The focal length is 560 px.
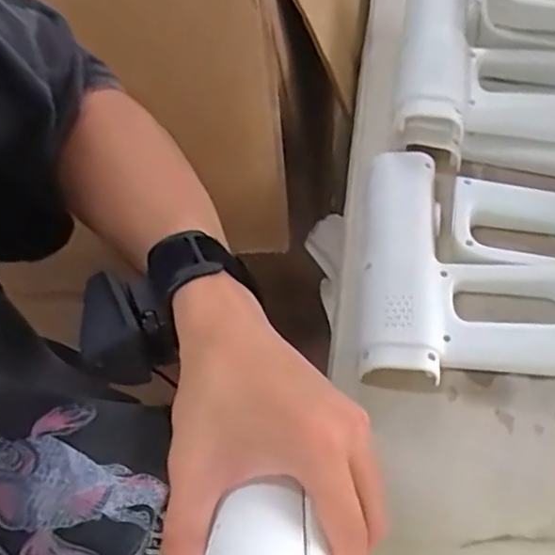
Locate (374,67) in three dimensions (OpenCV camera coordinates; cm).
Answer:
(10.7, -20.6, 61.7)

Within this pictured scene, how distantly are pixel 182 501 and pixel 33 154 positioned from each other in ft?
0.729

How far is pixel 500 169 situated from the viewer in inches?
20.01

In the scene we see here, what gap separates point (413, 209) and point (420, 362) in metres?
0.142

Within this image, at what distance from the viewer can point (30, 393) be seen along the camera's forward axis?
0.342 meters

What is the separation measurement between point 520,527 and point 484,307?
0.180m

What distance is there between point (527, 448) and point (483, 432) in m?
0.034

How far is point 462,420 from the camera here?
381mm

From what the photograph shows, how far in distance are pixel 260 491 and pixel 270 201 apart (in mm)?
339

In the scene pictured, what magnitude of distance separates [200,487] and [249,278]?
118 millimetres

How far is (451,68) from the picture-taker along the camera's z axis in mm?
515

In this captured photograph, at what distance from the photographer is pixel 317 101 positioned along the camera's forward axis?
0.587 meters

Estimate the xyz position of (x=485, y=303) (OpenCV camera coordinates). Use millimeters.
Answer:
(170, 20, 438)

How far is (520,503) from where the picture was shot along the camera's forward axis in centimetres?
34.0

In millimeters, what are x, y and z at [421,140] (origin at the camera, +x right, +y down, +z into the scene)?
(131, -117, 511)

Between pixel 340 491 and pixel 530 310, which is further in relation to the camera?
pixel 530 310

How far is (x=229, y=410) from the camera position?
25.2 centimetres

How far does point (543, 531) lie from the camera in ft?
1.069

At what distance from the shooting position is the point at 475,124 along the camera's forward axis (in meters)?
0.498
